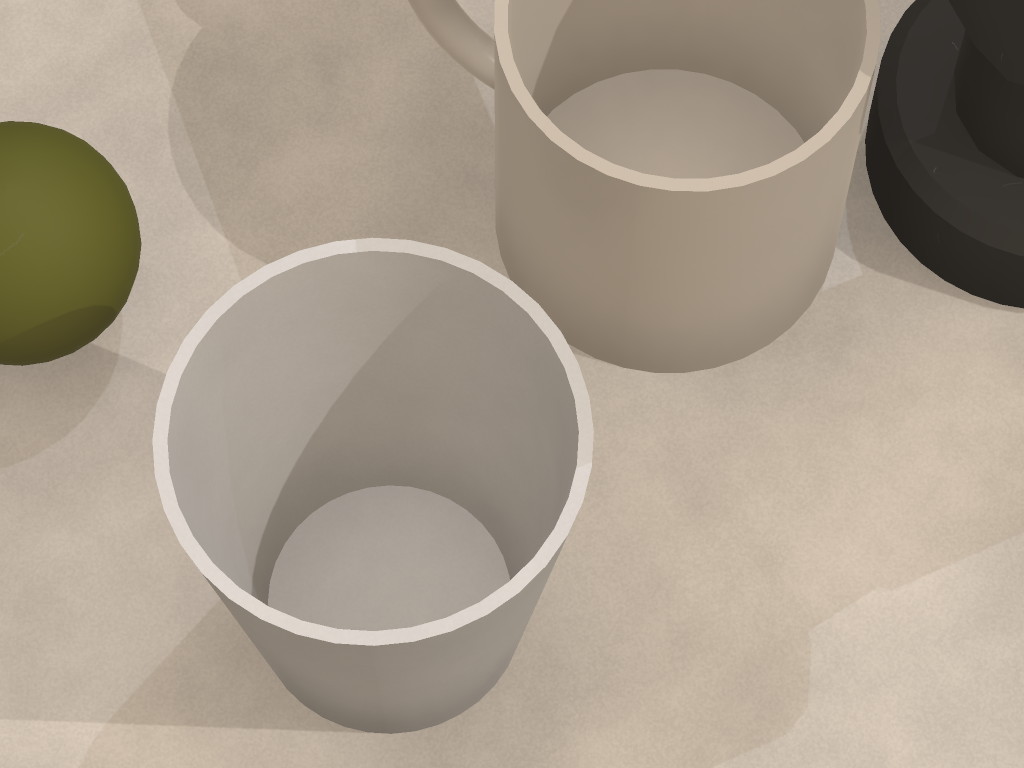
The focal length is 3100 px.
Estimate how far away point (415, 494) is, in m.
0.72
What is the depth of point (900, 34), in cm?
73.7
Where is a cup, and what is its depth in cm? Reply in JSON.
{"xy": [376, 472], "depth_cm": 71.7}
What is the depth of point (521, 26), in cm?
70.1
